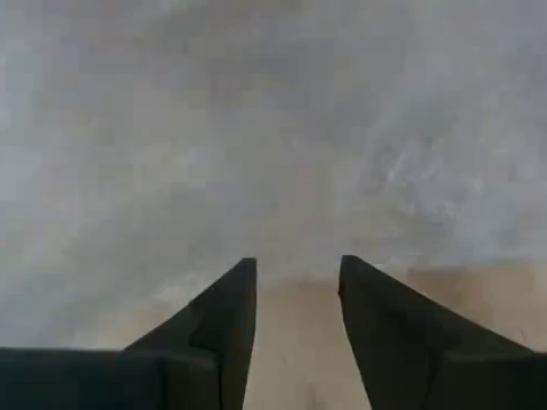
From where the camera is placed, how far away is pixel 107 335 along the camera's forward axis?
0.442 ft

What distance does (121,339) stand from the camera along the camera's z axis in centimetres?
13.3

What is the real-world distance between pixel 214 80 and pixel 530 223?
11.4 centimetres

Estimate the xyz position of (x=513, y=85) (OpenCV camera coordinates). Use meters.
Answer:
(0.075, -0.037, 0.118)

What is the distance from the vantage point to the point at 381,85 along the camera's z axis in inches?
4.91

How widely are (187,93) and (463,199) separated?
0.335 ft

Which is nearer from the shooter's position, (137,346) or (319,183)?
(137,346)

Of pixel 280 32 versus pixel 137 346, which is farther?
pixel 280 32

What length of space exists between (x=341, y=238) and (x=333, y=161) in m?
0.03

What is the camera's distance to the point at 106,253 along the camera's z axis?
0.453ft

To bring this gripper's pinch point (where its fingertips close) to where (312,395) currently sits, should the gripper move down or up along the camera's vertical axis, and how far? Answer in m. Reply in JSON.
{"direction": "down", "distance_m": 0.043}

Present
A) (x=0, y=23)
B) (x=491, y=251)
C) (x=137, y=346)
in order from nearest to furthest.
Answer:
1. (x=137, y=346)
2. (x=491, y=251)
3. (x=0, y=23)

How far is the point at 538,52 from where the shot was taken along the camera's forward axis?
0.386 ft

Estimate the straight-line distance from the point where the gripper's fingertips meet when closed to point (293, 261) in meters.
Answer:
0.02

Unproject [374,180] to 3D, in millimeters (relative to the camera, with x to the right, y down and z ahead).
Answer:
(33, -8, 122)

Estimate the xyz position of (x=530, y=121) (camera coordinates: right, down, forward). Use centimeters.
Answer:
(7.9, -2.6, 11.6)

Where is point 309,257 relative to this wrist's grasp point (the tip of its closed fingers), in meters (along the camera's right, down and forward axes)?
(0.005, -0.001, 0.015)

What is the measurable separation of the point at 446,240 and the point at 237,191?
70mm

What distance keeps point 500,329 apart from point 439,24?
3.88 inches

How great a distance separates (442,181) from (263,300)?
7.0cm

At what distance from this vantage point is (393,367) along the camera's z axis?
2.86 inches

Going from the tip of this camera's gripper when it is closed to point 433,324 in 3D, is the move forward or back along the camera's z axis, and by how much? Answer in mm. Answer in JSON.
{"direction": "back", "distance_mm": 44}

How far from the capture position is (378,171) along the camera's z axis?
0.12 m

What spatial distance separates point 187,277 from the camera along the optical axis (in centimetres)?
13.1

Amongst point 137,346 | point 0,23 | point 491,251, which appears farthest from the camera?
point 0,23

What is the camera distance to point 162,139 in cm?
13.8
